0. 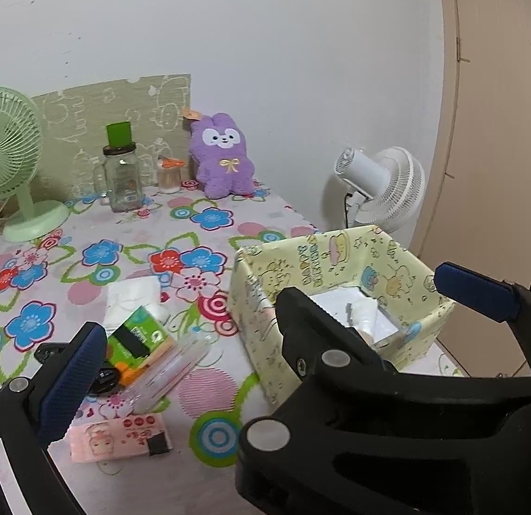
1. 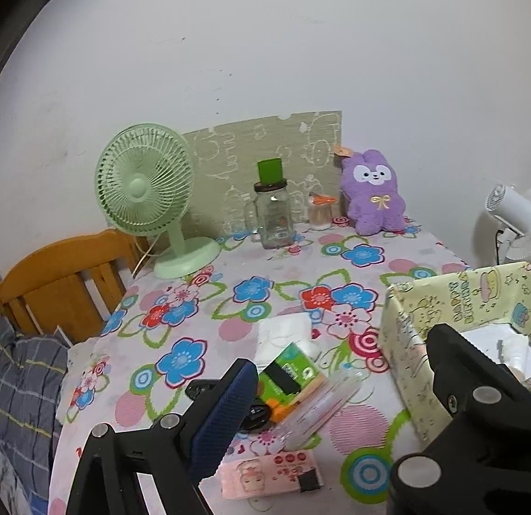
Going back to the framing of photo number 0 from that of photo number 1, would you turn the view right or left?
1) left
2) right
2)
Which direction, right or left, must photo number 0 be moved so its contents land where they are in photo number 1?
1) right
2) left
1)
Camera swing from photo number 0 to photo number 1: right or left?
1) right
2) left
2)
